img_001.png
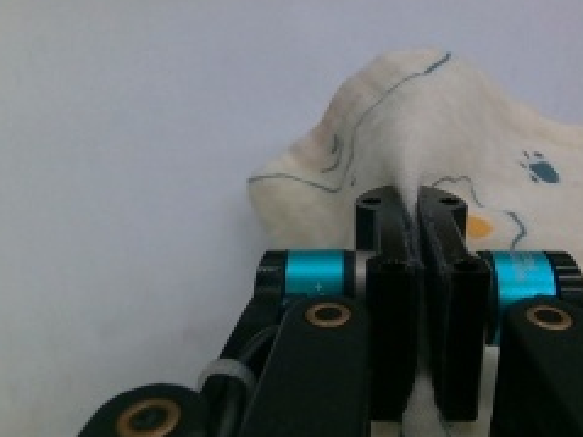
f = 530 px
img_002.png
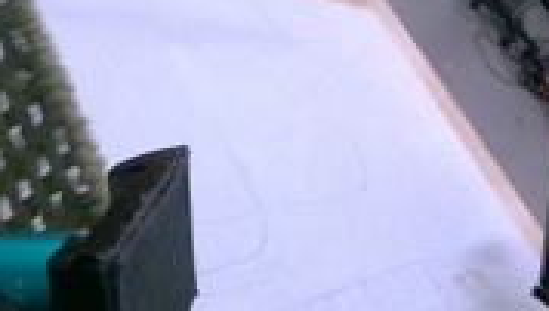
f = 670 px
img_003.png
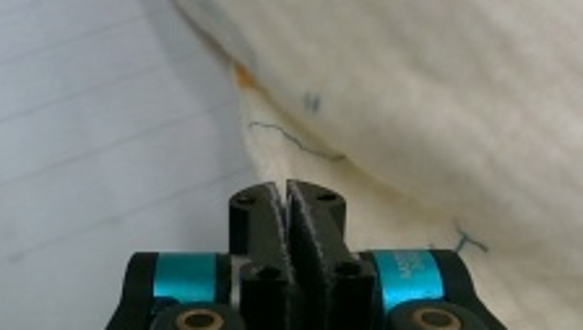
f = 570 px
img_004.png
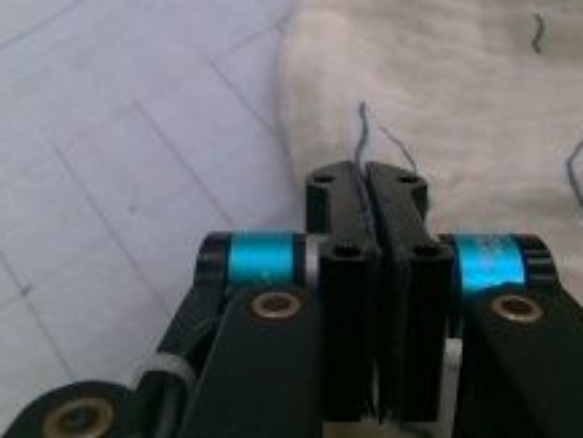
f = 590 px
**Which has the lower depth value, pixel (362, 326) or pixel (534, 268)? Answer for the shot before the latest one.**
Pixel (362, 326).

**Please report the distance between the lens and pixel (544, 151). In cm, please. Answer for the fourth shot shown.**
Approximately 11.0 cm.

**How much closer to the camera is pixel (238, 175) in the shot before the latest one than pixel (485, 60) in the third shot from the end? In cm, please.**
306.3 cm.

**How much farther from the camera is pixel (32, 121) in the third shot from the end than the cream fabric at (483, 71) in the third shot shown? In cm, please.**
5.8 cm.

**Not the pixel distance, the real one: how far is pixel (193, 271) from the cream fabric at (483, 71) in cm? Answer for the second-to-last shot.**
Approximately 7.1 cm.

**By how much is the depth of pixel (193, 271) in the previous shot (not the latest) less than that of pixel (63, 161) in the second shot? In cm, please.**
8.5 cm.

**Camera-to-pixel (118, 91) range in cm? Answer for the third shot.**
Approximately 14.7 cm.

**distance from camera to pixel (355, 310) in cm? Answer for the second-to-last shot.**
Approximately 7.5 cm.

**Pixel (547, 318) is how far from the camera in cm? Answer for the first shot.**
Approximately 6.6 cm.

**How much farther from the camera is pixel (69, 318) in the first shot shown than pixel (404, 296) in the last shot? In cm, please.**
6.1 cm.

